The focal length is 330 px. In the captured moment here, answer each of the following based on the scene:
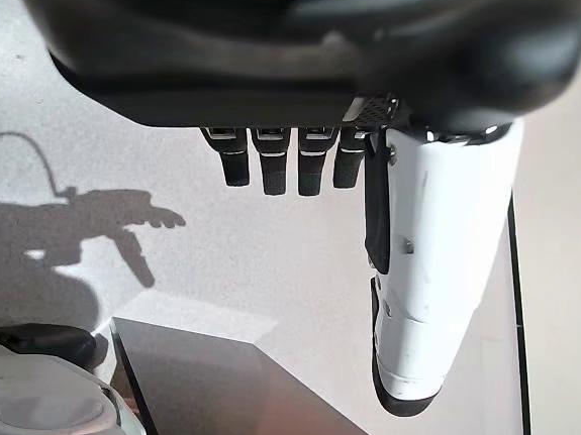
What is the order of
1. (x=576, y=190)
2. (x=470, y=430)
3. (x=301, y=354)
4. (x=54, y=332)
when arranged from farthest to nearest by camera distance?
(x=576, y=190) > (x=470, y=430) > (x=301, y=354) > (x=54, y=332)

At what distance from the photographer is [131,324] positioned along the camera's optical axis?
428 millimetres

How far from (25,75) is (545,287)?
1503 millimetres

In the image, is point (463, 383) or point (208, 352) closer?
point (208, 352)

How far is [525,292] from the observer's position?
1197mm

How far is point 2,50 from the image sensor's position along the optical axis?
15.27 inches

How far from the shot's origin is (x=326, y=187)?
2.147ft

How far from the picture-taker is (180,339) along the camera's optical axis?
431mm

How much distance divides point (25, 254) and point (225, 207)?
0.253 meters

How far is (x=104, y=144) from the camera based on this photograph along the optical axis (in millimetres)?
441

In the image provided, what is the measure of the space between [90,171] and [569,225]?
1434 millimetres

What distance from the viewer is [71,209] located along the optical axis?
0.412 meters

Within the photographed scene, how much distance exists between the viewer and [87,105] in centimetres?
43.5

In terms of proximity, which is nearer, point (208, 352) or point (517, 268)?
point (208, 352)

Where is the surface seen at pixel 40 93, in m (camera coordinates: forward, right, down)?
(0.407, -0.309, -0.154)

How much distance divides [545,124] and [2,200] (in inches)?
64.13

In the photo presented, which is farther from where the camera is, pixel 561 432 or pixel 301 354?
pixel 561 432

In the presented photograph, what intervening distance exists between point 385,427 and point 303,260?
387 millimetres

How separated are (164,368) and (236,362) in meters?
0.115

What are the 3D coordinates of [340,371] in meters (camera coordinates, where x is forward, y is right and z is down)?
(0.609, 0.092, 0.287)

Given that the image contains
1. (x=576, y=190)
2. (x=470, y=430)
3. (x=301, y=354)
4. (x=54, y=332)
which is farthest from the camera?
(x=576, y=190)

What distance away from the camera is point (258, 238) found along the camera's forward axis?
546mm

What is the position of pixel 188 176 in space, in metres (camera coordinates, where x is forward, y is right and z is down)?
(0.493, -0.154, -0.063)
